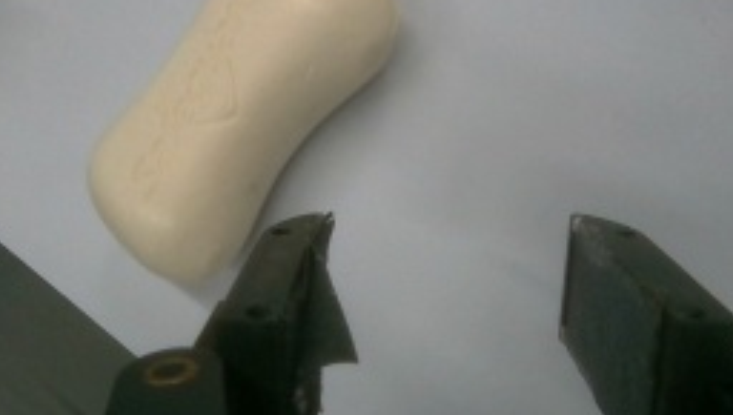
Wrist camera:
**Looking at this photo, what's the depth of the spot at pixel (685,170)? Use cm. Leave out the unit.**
13.1

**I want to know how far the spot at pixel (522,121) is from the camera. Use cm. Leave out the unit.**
14.6

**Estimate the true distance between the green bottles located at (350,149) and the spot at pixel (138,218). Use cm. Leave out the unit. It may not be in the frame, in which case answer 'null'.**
null

